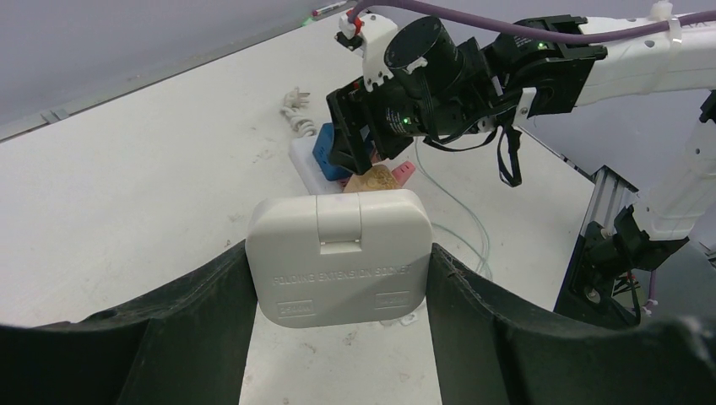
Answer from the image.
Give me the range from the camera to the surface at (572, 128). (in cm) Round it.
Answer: 83 cm
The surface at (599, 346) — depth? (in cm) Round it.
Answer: 4 cm
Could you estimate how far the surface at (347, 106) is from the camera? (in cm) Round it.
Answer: 40 cm
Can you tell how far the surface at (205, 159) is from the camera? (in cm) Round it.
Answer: 52 cm
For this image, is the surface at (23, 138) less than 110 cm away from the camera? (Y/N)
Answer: Y
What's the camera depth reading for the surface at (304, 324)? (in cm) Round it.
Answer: 14 cm
